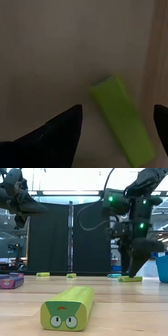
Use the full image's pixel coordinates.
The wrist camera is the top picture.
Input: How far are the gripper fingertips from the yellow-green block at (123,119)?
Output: 0.007 meters
